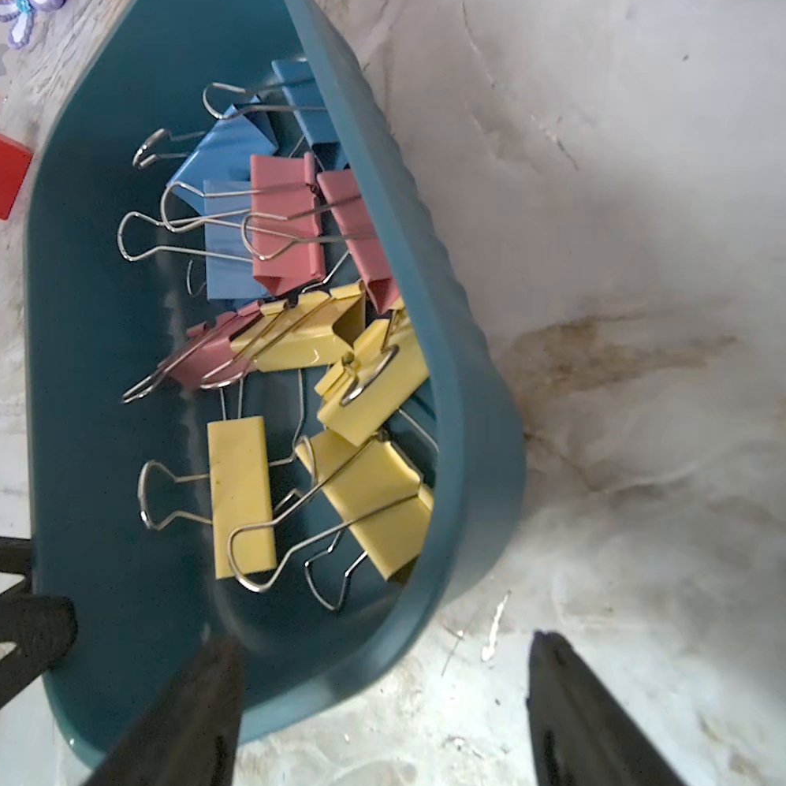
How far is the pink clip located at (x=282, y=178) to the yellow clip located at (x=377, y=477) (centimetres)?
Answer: 11.0 centimetres
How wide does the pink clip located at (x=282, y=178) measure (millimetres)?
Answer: 27 millimetres
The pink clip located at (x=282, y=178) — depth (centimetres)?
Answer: 19.9 centimetres
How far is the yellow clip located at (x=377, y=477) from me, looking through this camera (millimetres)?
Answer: 162 millimetres
